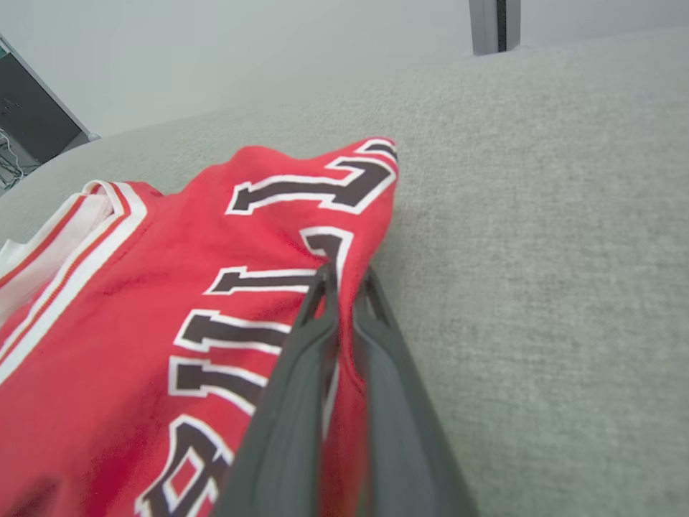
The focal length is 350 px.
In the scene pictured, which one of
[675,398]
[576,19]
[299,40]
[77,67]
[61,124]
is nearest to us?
[675,398]

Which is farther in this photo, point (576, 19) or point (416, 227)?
point (576, 19)

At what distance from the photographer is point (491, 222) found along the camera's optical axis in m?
0.137

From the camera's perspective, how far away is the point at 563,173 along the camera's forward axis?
142 millimetres

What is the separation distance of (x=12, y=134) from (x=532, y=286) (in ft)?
6.300

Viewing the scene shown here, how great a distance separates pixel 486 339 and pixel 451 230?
0.049 metres

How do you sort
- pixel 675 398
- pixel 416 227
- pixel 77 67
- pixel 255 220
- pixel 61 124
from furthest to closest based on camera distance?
pixel 61 124 > pixel 77 67 > pixel 416 227 > pixel 255 220 > pixel 675 398

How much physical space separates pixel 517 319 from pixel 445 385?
31 millimetres

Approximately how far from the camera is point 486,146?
17.0 cm

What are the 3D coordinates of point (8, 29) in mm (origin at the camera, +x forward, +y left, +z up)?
(707, 704, 478)

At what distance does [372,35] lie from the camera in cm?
51.9

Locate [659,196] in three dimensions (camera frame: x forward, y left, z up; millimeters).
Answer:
(120, -113, 22)

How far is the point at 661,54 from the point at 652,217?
137 millimetres

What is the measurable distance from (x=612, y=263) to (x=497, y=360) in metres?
0.050

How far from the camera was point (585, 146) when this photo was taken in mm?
148

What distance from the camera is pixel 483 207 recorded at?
5.65 inches

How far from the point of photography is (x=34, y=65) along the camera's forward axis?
0.772m

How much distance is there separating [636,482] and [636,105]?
16.3cm

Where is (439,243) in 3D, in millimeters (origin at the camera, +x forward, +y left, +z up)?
(139, -38, 6)

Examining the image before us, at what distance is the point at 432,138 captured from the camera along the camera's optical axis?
0.191 m

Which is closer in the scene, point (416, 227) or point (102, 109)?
point (416, 227)

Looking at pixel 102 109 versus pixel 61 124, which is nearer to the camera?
pixel 102 109

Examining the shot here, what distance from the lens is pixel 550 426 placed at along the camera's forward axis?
0.291 ft
